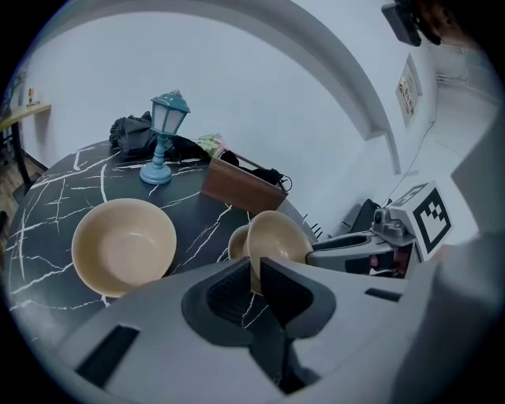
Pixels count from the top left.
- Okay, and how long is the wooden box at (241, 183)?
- ~19.4 centimeters
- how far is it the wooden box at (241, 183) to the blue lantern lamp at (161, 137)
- ~19.4 centimeters
